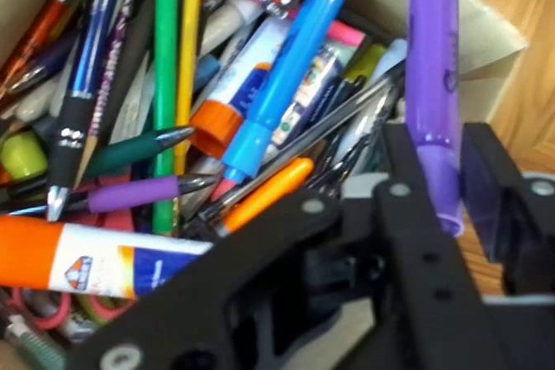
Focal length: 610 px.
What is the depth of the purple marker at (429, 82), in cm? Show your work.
Physical size ≈ 1.6 cm
Endpoints: (405, 83), (458, 82)
Size in the image = √((458 − 405)² + (83 − 82)²) = 53 px
Depth = focal length × physical size / size in the image = 610 × 1.6 / 53 = 18.4 cm
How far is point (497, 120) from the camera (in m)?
0.410
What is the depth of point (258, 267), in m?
0.101
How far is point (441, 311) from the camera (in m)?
0.084
